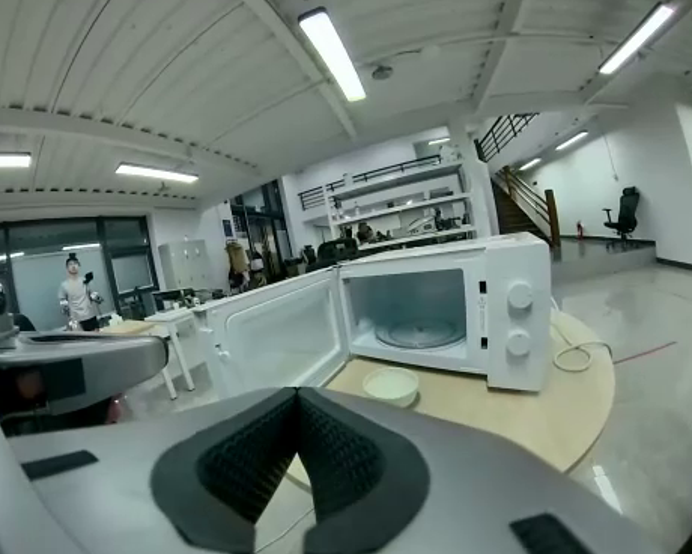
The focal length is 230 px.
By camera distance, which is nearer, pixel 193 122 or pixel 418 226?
pixel 193 122

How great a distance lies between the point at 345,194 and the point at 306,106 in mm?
1347

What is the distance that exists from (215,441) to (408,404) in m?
0.40

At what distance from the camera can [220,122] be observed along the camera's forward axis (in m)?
2.18

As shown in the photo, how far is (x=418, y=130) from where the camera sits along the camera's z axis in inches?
123.18

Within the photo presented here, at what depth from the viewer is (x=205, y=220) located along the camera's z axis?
4.50 metres

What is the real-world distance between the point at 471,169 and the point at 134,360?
12.459ft

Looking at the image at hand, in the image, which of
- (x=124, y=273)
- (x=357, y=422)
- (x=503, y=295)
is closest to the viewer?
(x=357, y=422)

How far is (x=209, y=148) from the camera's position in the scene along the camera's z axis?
2.63 metres

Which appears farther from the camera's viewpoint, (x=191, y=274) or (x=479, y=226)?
(x=191, y=274)

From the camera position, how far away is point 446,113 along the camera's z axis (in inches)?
115.95

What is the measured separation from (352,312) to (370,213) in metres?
2.83

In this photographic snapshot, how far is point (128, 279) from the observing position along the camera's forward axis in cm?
310.7

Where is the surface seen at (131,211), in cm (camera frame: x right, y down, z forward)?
(-401.7, -128.3, 306.9)

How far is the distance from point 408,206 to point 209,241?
420.8cm

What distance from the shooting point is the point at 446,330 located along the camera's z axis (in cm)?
58.3

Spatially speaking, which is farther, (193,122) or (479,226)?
(479,226)

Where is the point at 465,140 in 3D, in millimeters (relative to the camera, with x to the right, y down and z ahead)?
(1821, -1951, 2982)

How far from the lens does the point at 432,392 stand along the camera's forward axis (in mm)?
426

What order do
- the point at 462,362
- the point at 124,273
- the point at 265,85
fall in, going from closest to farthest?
the point at 462,362 < the point at 265,85 < the point at 124,273

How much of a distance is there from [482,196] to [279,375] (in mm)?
3609

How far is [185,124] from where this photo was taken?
6.346ft

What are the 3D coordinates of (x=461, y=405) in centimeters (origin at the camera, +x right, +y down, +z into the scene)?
(21.3, 22.6, 37.1)
